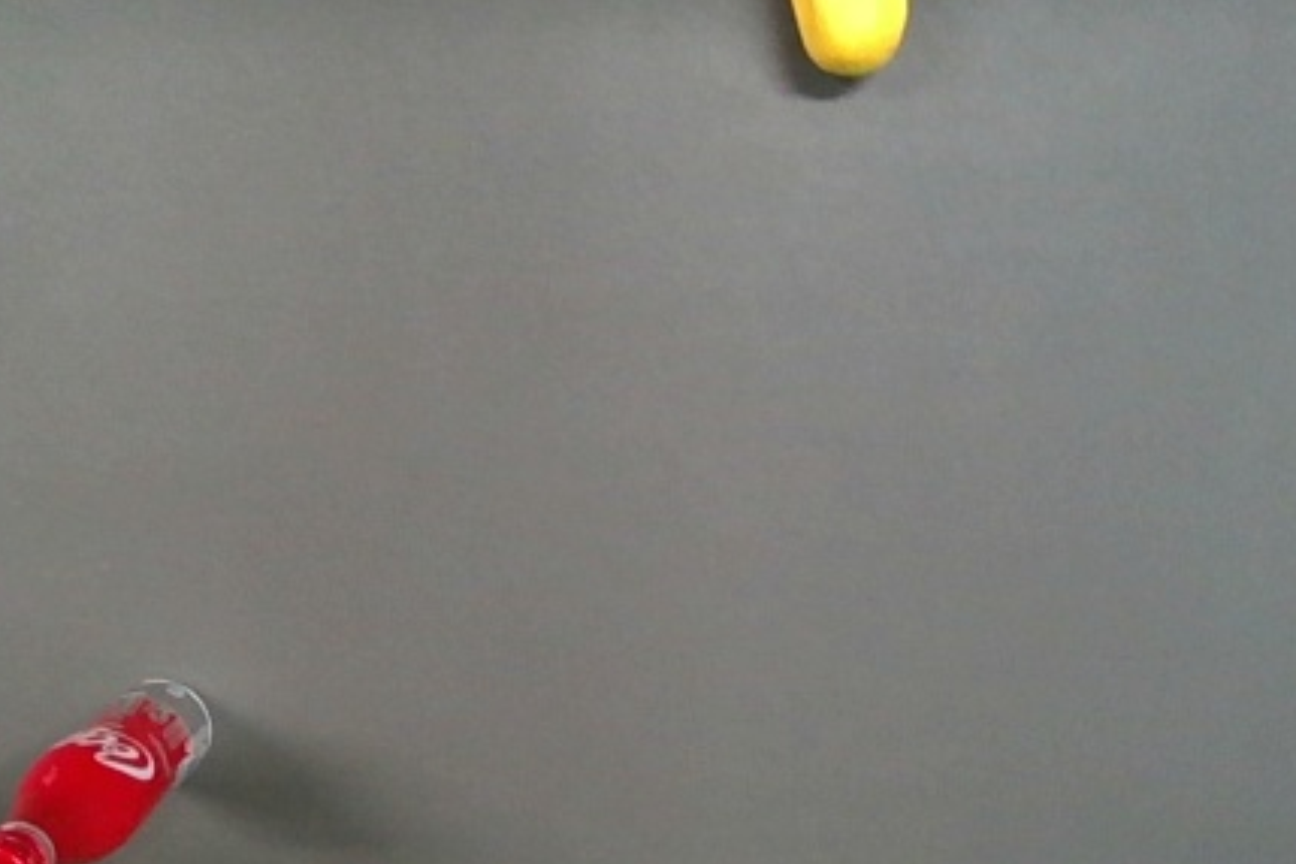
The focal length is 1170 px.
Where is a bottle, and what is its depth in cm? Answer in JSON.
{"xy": [89, 793], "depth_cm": 49.1}
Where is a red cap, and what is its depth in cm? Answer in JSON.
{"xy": [10, 862], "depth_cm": 44.0}
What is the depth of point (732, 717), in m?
0.601
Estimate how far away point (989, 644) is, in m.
0.593
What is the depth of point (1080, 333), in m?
0.569
